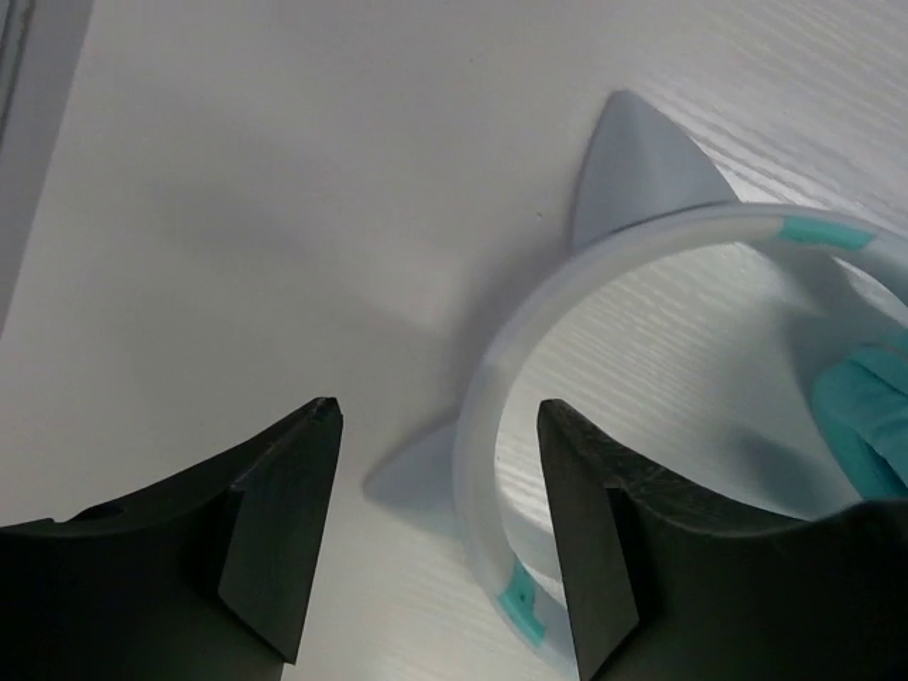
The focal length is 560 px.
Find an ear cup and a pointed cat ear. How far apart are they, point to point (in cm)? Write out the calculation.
Ear cup: at (859, 397), depth ≈ 17.5 cm
Pointed cat ear: at (644, 173), depth ≈ 18.1 cm
Difference across the image ≈ 9.9 cm
Depth difference = 18.1 - 17.5 = 0.6 cm
Total distance = √(difference across the image² + depth difference²) = √(9.9² + 0.6²) = 9.9 cm
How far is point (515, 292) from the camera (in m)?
0.19
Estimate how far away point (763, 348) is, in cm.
19.6
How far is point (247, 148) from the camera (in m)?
0.18
